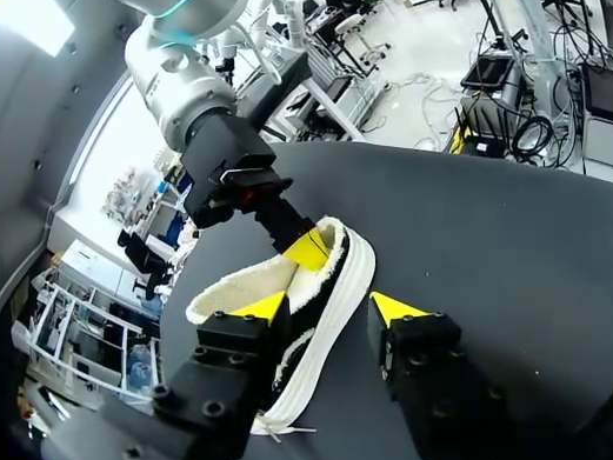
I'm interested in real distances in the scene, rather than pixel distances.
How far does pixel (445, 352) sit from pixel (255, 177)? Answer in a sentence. In the real scene, pixel (255, 177) and pixel (445, 352) are separated by 20.6cm, point to point.
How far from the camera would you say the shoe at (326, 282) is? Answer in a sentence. In this image, the depth of the shoe at (326, 282) is roughly 20.5cm.
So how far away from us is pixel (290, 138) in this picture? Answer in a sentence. The distance from the camera to pixel (290, 138) comes out to 220.5cm.
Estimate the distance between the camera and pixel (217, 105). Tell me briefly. Pixel (217, 105) is at a depth of 22.4cm.
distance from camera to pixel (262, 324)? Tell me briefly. The distance between the lens and pixel (262, 324) is 8.3cm.
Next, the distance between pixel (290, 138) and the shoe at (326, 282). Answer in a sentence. Taking depth into account, pixel (290, 138) and the shoe at (326, 282) are 219.9cm apart.
